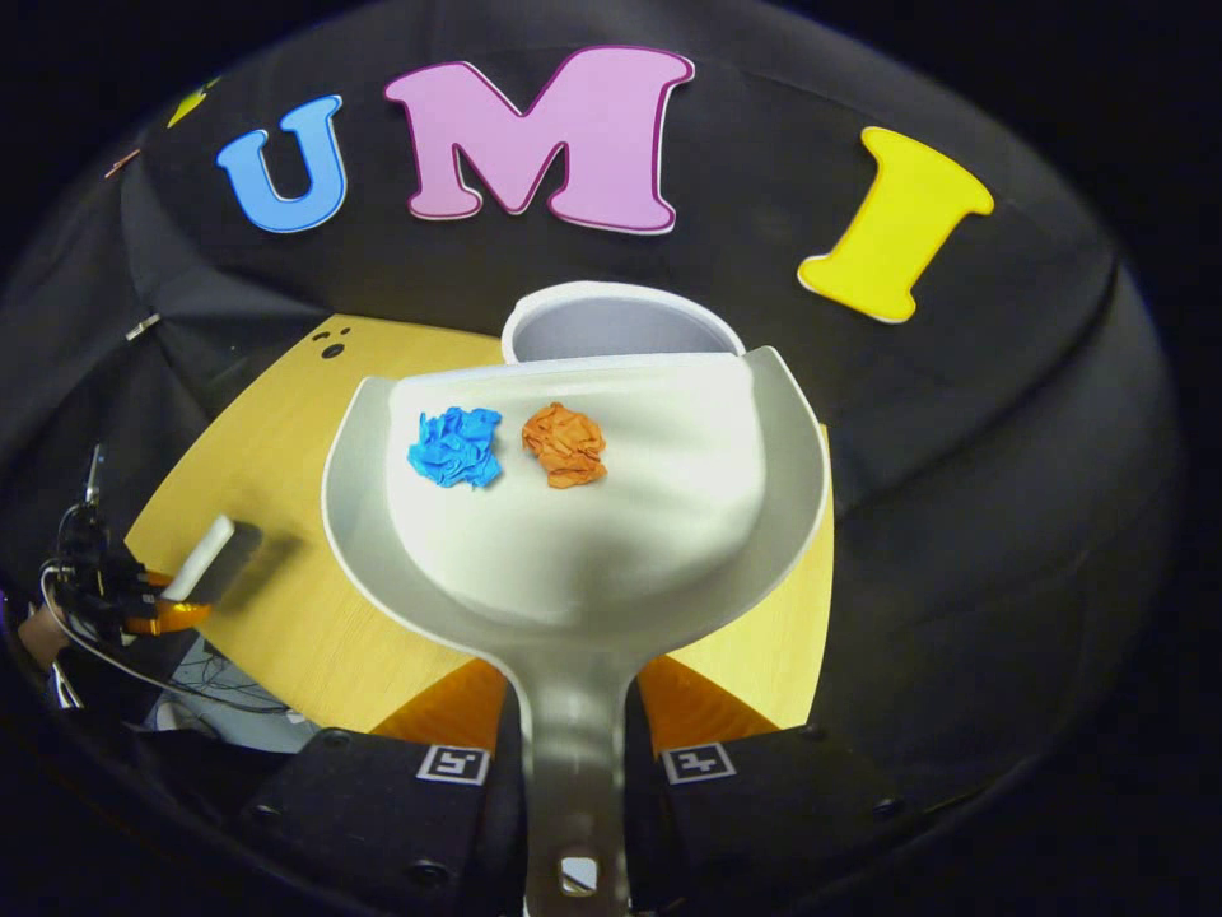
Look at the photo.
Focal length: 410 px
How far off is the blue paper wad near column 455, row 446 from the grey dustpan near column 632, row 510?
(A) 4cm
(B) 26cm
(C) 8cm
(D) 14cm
C

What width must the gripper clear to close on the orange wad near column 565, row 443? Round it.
3cm.

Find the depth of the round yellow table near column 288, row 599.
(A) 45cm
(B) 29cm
B

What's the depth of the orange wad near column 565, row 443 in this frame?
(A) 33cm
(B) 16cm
B

